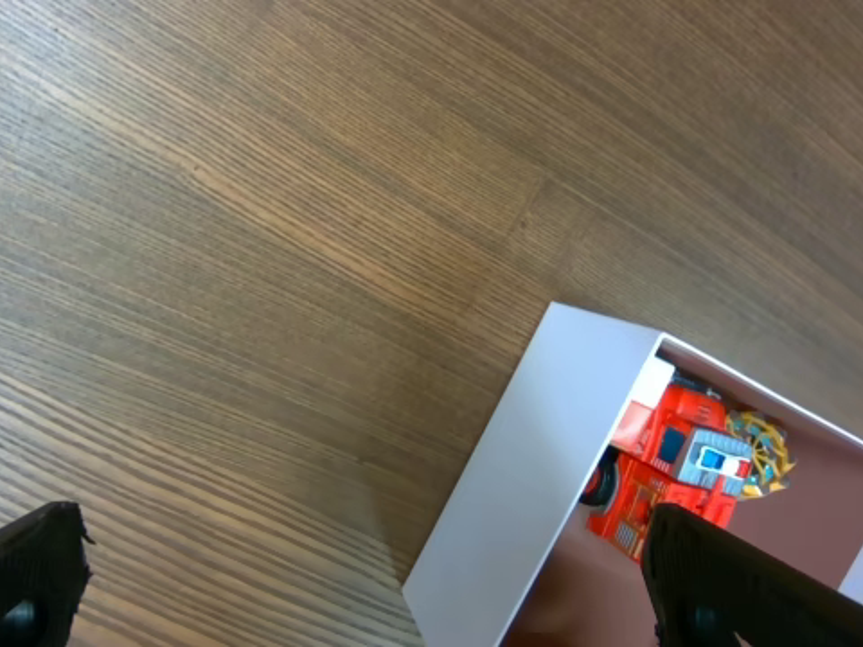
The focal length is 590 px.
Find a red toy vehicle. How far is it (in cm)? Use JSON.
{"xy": [676, 460], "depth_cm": 29.2}
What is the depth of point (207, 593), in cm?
31.4
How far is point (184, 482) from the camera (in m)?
0.30
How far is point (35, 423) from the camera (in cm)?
28.0
